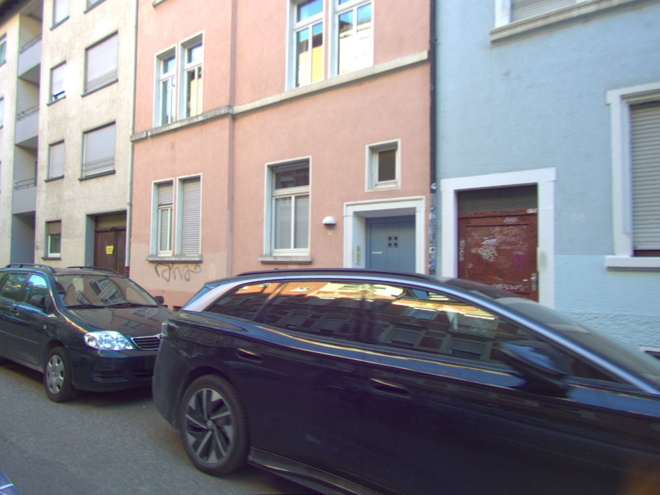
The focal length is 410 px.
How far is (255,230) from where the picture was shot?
8.72 meters

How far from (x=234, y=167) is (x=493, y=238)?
5.59 m

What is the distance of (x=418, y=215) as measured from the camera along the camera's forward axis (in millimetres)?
6903

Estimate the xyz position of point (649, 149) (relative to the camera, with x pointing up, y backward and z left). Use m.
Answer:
(1.19, -5.48, -3.99)

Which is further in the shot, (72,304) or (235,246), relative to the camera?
(235,246)

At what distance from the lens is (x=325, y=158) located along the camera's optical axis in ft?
25.7

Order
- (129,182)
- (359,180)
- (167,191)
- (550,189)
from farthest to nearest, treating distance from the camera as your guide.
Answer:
(129,182) → (167,191) → (359,180) → (550,189)

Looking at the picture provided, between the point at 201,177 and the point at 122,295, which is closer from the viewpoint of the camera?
the point at 122,295

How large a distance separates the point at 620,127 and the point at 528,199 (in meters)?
1.32

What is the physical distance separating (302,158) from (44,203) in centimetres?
1157

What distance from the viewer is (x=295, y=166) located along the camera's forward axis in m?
8.43

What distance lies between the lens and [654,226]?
17.9 ft

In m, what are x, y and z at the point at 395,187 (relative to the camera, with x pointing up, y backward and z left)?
(0.98, -7.08, -1.11)

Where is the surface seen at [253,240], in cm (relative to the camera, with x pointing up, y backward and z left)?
(14, -873, 165)

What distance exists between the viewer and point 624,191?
5464mm

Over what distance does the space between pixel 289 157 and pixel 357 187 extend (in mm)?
1742

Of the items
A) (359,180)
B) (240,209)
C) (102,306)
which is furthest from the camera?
(240,209)

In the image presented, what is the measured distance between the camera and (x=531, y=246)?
6.16 meters

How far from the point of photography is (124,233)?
12019 mm

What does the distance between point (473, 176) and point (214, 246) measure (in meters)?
5.61

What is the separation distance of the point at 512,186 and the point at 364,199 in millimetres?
2334

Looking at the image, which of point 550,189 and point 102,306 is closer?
point 550,189

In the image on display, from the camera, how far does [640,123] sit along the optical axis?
5.56 metres
